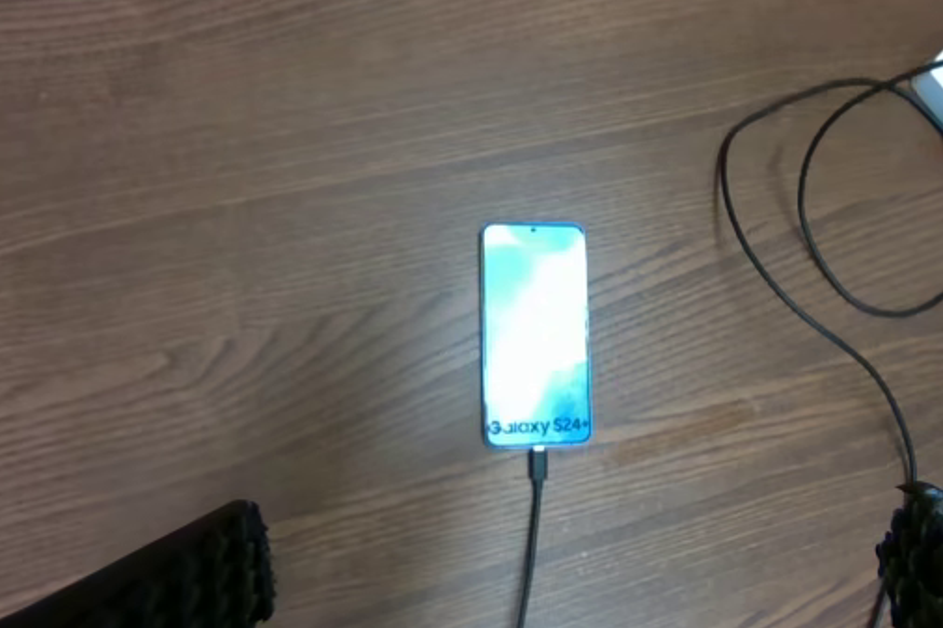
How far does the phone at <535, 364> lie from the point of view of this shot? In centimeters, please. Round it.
43
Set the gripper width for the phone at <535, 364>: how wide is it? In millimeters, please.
75
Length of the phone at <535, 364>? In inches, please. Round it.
6
